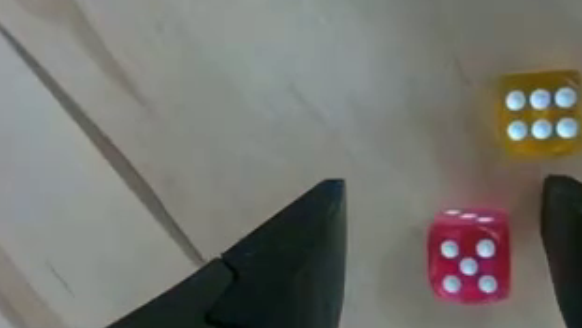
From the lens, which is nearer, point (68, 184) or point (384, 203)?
point (384, 203)

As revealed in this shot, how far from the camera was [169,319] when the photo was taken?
65 mm

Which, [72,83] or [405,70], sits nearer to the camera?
[405,70]

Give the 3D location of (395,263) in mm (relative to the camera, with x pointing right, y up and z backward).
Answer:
(20, -19, -116)

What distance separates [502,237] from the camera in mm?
100

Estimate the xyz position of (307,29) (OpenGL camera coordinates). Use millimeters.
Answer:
(3, 26, -116)

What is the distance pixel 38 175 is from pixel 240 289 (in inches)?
3.42

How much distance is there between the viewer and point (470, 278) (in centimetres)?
10.1

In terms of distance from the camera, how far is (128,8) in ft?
0.421

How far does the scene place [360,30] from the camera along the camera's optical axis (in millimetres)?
112

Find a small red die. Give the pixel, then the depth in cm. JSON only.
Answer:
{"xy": [470, 259], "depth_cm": 10.0}

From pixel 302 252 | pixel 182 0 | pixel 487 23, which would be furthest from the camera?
pixel 182 0

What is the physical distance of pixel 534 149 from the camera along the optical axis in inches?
3.64

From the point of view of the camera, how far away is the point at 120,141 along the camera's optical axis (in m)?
0.133

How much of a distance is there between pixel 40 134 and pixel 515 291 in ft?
0.337

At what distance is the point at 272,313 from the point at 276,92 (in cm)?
6.1

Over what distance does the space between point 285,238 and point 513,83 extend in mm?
43

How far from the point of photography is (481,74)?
0.346ft
